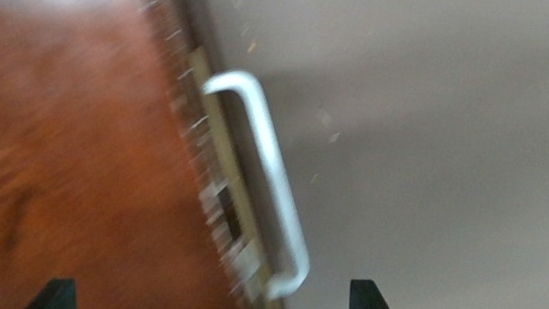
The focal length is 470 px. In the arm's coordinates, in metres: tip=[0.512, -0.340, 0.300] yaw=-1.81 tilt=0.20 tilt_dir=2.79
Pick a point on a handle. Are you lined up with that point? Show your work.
Handle: at (240, 82)
Going straight down, the gripper lands at: (230, 152)
Offset right in the picture ~ 0.007 m
Offset up in the picture ~ 0.042 m
Picture right, in the arm's axes = (cos(yaw), sin(yaw)) = (cos(-1.81), sin(-1.81)) = (-0.237, -0.972)
Picture up, in the arm's axes = (-sin(yaw), cos(yaw)) = (0.972, -0.237)
Move = offset right * picture right + offset up * picture up = 0.007 * (-0.237, -0.972) + 0.042 * (0.972, -0.237) = (0.039, -0.017) m
Goal = tip + move = (0.512, -0.340) + (0.039, -0.017) = (0.551, -0.357) m
Distance to move = sqrt(0.039**2 + (-0.017)**2) = 0.043 m
Lined up (within 0.02 m)? 0.043 >= 0.02, so no
